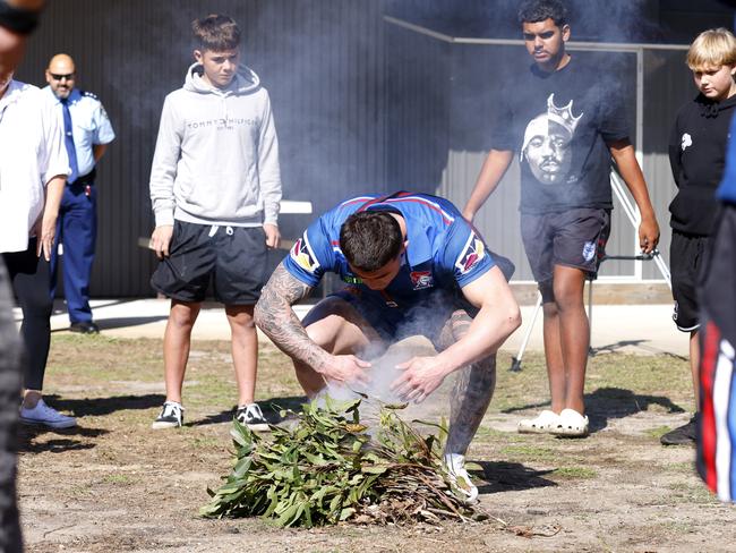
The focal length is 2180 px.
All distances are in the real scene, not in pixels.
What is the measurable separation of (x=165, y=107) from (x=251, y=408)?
1.41m

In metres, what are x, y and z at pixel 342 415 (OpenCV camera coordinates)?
(-0.08, 0.45, 7.03)

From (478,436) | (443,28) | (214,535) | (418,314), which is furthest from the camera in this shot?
(443,28)

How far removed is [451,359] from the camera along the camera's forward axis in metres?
7.00

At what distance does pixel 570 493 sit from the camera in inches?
298

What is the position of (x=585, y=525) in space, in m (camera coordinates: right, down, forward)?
(0.68, 0.77, 6.76)

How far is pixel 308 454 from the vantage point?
6884mm

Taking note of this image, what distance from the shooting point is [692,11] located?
19827mm

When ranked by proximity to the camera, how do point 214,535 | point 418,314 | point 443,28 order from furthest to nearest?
1. point 443,28
2. point 418,314
3. point 214,535

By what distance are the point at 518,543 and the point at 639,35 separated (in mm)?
13856

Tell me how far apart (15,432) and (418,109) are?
15806mm

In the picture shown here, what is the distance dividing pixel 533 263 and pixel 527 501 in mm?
2677

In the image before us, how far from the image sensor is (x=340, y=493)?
6.71 meters

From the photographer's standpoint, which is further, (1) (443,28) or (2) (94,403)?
(1) (443,28)

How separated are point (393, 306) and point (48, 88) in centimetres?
699

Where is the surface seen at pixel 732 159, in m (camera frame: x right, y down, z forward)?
(0.59, -0.19, 3.51)

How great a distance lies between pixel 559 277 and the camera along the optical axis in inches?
378

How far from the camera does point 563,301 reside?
9583 mm

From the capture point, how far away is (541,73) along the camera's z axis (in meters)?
9.85

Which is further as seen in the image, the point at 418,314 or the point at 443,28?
the point at 443,28

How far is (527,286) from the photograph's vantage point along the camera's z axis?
19256 millimetres

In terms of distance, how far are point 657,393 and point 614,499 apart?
160 inches

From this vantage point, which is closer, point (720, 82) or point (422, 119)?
point (720, 82)
